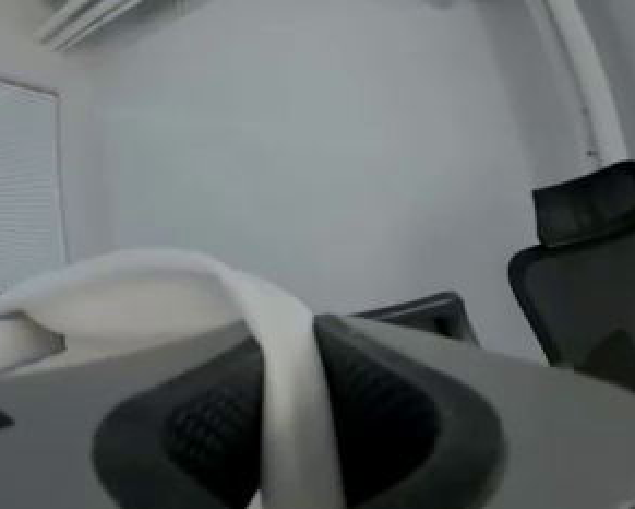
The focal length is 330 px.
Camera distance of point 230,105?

6 feet.

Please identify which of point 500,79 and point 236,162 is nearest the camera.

Point 500,79.

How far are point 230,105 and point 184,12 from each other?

3 feet.

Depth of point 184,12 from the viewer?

6 feet.

